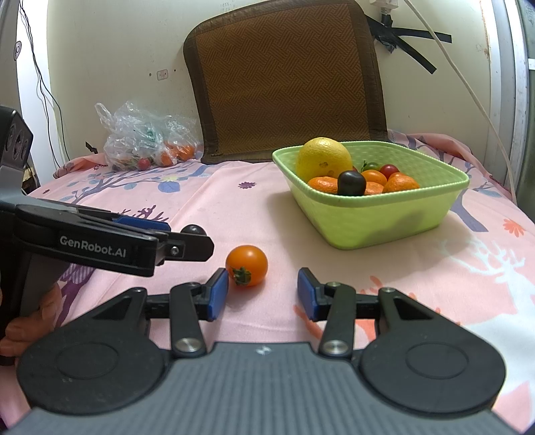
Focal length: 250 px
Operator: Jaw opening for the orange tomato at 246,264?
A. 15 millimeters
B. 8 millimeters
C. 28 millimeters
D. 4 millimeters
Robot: C. 28 millimeters
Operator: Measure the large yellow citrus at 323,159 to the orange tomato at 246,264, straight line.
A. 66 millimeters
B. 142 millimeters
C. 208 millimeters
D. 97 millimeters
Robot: B. 142 millimeters
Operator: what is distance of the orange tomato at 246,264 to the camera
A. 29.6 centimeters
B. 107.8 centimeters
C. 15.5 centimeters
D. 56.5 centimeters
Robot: C. 15.5 centimeters
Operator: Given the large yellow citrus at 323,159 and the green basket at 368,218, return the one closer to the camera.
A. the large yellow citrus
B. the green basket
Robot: B. the green basket
